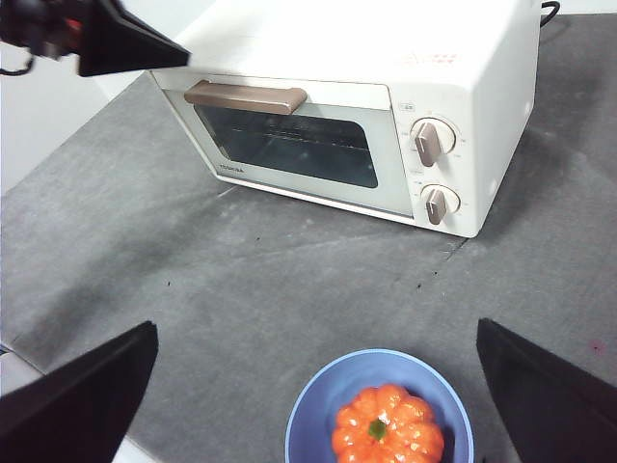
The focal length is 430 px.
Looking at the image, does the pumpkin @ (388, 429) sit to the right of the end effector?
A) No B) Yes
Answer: B) Yes
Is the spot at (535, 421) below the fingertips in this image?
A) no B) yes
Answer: B) yes
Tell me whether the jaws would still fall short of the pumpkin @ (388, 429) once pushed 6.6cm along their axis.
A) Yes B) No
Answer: A) Yes
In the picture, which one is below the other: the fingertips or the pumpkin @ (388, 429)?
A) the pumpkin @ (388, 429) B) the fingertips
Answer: A) the pumpkin @ (388, 429)
